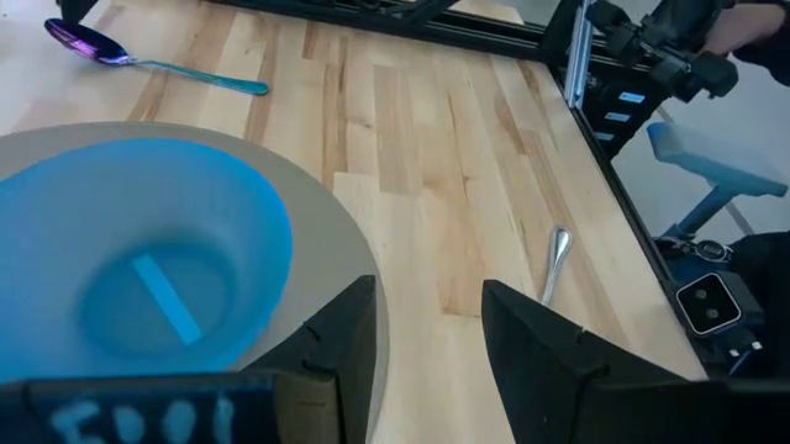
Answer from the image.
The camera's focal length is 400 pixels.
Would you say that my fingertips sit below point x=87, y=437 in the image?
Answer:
no
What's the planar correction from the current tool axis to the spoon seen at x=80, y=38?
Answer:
306 millimetres left and 93 millimetres up
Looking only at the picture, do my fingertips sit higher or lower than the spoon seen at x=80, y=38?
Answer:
lower
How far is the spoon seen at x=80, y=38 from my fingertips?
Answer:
about 443 millimetres
